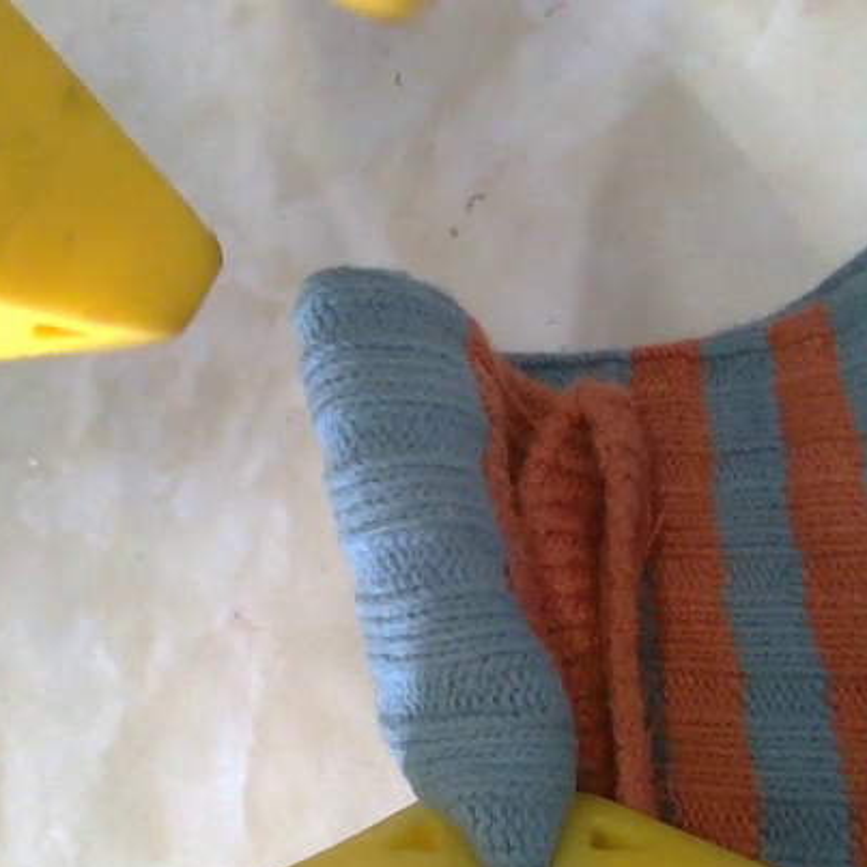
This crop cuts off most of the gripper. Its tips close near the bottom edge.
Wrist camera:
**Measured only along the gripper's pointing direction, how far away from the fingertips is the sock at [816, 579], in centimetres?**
1.3

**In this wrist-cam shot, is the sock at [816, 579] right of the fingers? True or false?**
true

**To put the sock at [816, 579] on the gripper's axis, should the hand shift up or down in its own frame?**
up

